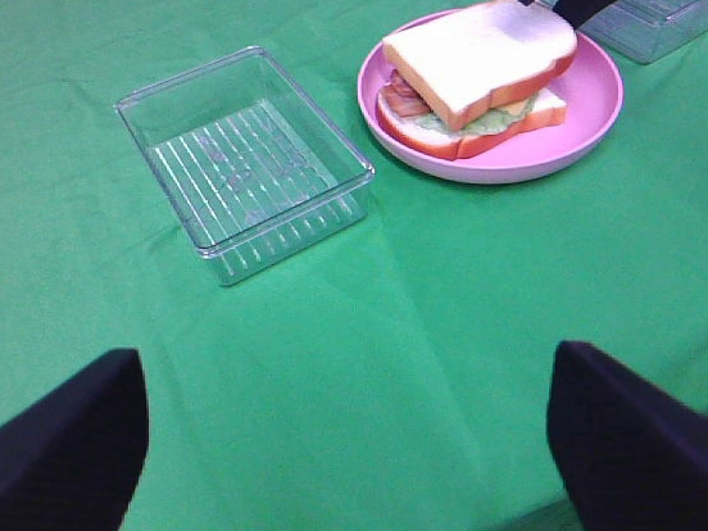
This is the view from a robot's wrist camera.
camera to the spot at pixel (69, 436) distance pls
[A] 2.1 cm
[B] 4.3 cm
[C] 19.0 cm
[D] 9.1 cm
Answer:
D
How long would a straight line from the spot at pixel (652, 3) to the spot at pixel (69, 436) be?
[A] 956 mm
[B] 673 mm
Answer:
B
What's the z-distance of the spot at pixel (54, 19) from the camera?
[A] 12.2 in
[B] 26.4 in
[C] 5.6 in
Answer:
B
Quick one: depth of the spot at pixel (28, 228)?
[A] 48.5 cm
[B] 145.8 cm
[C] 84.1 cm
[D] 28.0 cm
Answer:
A
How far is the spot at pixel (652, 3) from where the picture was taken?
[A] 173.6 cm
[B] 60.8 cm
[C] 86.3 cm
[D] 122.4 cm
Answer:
B
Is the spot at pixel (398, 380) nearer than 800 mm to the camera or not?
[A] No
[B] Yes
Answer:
B
